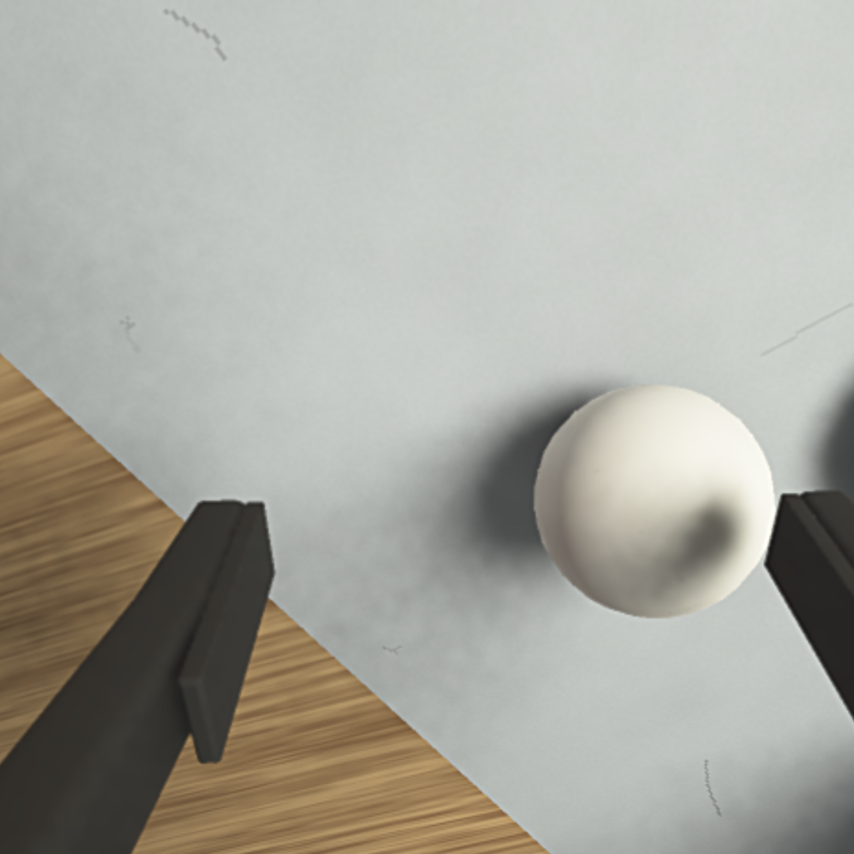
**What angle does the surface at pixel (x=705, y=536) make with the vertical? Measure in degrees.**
67 degrees

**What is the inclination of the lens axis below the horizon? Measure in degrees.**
58 degrees

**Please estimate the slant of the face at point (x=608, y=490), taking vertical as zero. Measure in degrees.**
40 degrees

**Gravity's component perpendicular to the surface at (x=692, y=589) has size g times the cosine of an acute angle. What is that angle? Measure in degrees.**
12 degrees

